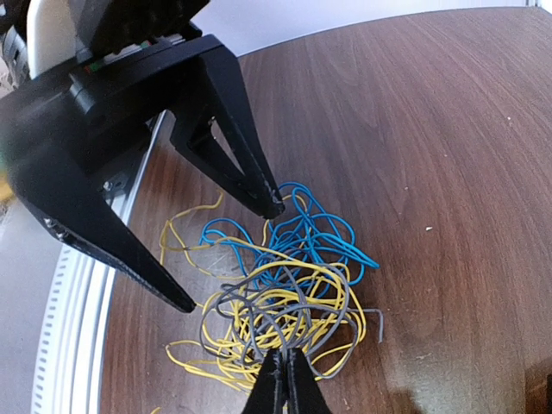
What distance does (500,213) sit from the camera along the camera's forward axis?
0.173 metres

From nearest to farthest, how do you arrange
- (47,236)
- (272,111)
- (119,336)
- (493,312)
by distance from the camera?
(493,312)
(119,336)
(272,111)
(47,236)

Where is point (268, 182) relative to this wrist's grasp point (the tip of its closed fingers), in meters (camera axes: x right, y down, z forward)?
(-0.007, -0.064, 0.035)

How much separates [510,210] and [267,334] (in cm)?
19.5

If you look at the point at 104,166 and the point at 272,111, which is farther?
the point at 272,111

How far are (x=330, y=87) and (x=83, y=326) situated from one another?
37.5 centimetres

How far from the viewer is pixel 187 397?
0.570ft

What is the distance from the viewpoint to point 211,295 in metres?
0.214

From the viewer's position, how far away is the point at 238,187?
14.2 centimetres

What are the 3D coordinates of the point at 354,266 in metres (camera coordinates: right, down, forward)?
(0.051, 0.042, 0.192)

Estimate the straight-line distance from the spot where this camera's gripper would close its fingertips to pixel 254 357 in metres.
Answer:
0.091

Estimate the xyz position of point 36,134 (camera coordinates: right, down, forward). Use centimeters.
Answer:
(-8.2, -2.4, 7.3)

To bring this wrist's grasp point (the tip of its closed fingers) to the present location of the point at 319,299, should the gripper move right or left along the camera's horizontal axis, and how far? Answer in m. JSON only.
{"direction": "right", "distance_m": 0.022}

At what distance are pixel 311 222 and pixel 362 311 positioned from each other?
0.244 ft

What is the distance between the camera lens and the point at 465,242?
0.174 meters

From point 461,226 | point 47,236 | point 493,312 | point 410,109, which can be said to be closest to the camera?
point 493,312

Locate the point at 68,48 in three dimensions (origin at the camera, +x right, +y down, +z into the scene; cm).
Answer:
(-7.8, -5.8, 7.7)

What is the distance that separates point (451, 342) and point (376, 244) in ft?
0.282

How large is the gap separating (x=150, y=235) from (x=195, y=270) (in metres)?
0.076

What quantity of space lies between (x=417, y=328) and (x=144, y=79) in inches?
7.58

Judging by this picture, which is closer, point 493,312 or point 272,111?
point 493,312

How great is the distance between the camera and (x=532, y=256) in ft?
0.487

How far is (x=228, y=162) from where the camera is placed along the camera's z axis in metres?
0.150

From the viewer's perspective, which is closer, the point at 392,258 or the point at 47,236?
the point at 392,258

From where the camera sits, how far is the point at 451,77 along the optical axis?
264 mm

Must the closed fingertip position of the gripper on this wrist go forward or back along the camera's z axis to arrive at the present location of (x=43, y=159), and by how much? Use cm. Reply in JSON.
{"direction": "back", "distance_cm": 2.6}

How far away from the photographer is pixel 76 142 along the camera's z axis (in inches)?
3.79
